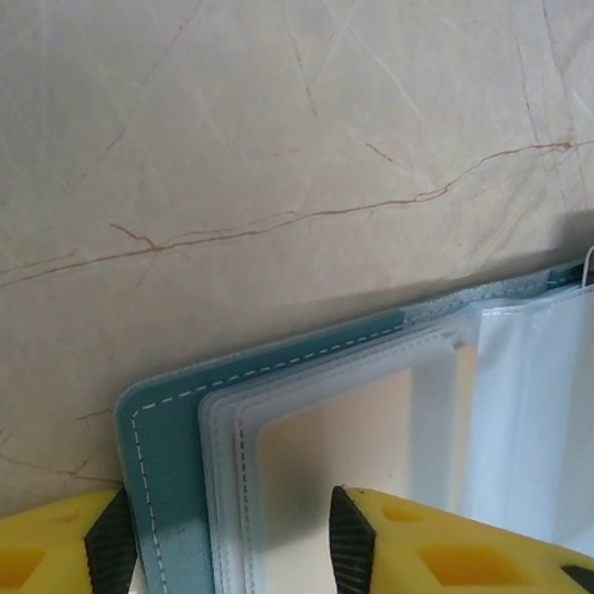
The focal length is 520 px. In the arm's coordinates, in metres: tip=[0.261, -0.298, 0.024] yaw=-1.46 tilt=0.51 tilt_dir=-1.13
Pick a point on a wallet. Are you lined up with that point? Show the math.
Wallet: at (163, 527)
Where the gripper would land: (231, 514)
Gap right in the picture ~ -0.012 m
Gap up in the picture ~ -0.001 m
Picture right, in the arm's axes = (cos(yaw), sin(yaw)) = (cos(-1.46), sin(-1.46)) = (0.111, -0.994)
Picture up, in the arm's axes = (-sin(yaw), cos(yaw)) = (0.994, 0.111)
Move = gap right * picture right + gap up * picture up = -0.012 * (0.111, -0.994) + (-0.001) * (0.994, 0.111) = (-0.002, 0.012) m
Target = tip + move = (0.261, -0.298) + (-0.002, 0.012) = (0.259, -0.286) m
Distance to move = sqrt((-0.002)**2 + 0.012**2) = 0.012 m
Lined up (within 0.02 m)? 0.012 < 0.02, so yes
